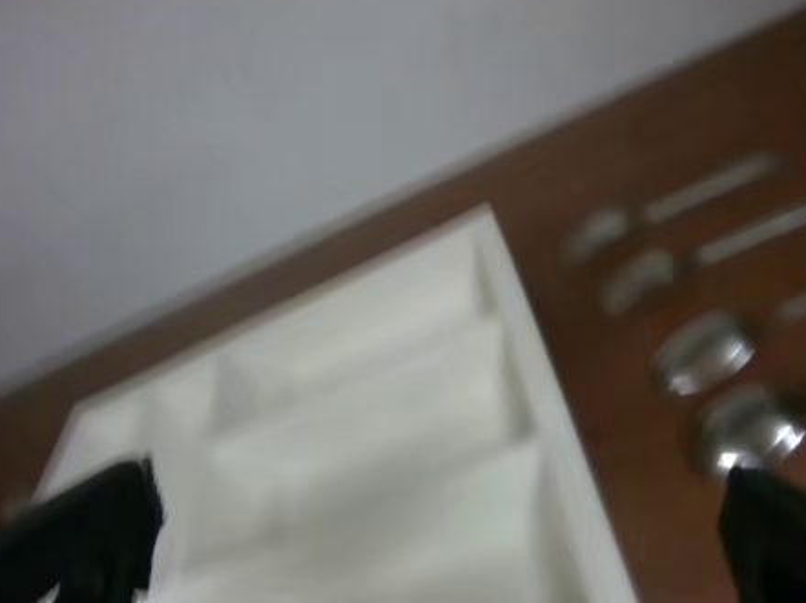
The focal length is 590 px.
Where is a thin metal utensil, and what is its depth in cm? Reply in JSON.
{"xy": [611, 223], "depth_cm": 47.6}
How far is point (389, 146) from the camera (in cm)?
64.9
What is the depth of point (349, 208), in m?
0.688
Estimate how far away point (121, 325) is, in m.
0.757
